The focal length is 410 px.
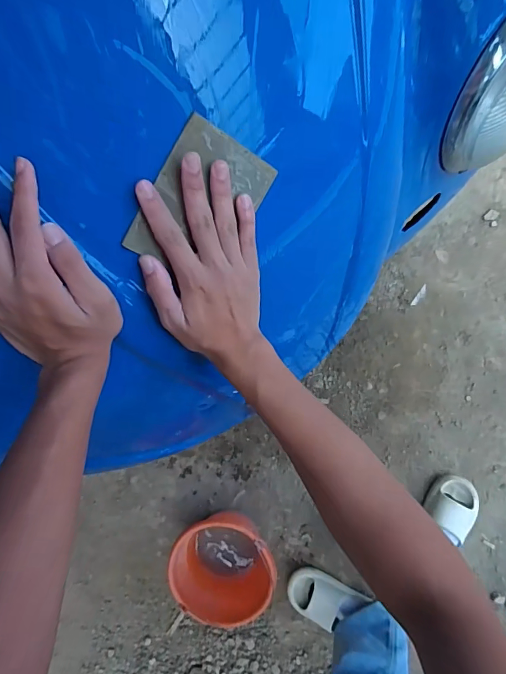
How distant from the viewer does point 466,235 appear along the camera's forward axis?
98.8 cm

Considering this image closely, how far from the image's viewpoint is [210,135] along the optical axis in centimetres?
31.0

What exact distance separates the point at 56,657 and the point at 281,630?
62.4cm

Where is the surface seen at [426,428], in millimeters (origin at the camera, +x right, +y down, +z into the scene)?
(435, 228, 1016)

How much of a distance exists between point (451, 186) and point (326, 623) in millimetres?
1002

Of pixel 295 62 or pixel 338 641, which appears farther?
pixel 338 641

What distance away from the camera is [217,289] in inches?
13.83

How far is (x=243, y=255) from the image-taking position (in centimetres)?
35.9

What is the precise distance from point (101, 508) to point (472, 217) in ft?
4.00

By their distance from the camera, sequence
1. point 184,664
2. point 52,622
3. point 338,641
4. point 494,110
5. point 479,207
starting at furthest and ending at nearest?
point 184,664, point 479,207, point 338,641, point 494,110, point 52,622

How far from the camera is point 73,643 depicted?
1.11 meters

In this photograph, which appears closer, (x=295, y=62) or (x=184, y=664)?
(x=295, y=62)

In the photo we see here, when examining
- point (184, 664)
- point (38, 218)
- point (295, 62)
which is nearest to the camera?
point (38, 218)

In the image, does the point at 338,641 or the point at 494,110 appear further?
the point at 338,641

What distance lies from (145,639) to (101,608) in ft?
0.48

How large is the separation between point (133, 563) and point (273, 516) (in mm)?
413

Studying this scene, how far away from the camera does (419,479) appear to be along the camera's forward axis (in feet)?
3.30

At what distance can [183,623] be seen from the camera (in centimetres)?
108.4

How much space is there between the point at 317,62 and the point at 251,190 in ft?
1.11

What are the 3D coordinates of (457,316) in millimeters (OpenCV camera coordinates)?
(503, -50, 1000)

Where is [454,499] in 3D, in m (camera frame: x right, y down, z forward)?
(0.481, 0.390, 0.969)

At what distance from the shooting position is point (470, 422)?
100.3 centimetres

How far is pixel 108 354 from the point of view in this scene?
340mm
